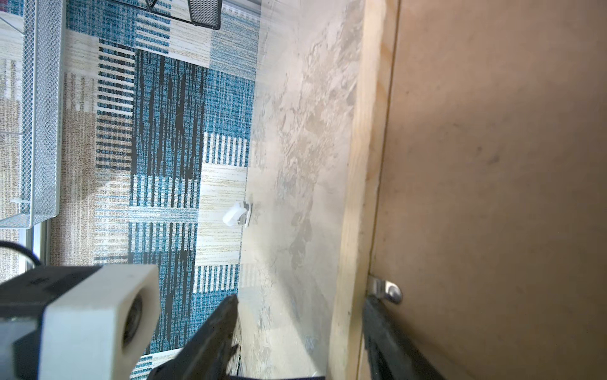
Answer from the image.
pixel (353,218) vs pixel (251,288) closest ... pixel (353,218)
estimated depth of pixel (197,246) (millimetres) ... 552
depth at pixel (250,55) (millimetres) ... 545
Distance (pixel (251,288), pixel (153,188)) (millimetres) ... 327
